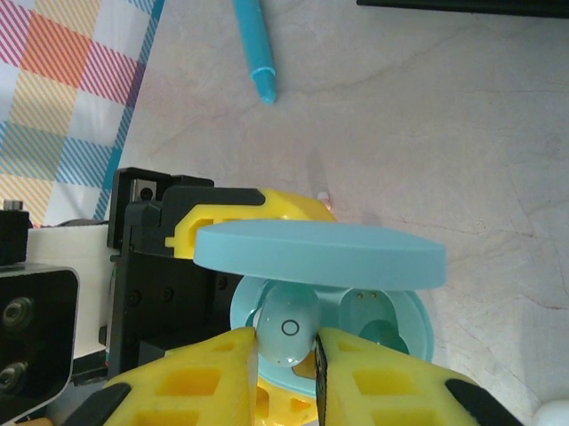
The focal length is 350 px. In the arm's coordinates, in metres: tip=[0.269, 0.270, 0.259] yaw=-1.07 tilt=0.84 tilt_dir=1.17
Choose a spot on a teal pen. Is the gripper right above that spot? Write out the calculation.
Teal pen: at (258, 46)
Where the gripper would land: (285, 345)
Offset right in the picture: about -0.184 m
Offset up in the picture: about 0.290 m
Picture right, in the arm's axes = (cos(yaw), sin(yaw)) = (cos(-1.07), sin(-1.07)) = (0.480, -0.877)
Picture up, in the arm's axes = (-sin(yaw), cos(yaw)) = (0.877, 0.480)
Move = offset right * picture right + offset up * picture up = -0.184 * (0.480, -0.877) + 0.290 * (0.877, 0.480) = (0.166, 0.301) m
New position = tip + move = (0.269, 0.270) + (0.166, 0.301) = (0.435, 0.571) m
Distance to move = sqrt(0.166^2 + 0.301^2) = 0.344 m
Lined up (within 0.02 m)? 0.344 >= 0.02, so no
